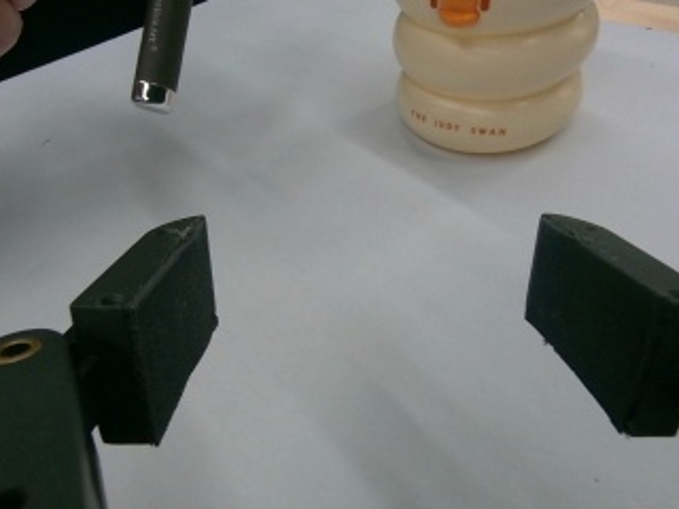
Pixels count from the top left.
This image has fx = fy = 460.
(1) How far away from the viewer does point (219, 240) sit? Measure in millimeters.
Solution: 236
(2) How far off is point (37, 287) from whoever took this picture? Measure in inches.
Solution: 9.1
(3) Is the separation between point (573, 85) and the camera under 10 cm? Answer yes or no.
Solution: No
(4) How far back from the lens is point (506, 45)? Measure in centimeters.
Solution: 20.8
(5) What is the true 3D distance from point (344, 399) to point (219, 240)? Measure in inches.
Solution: 4.3
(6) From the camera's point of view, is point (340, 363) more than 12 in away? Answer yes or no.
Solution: No
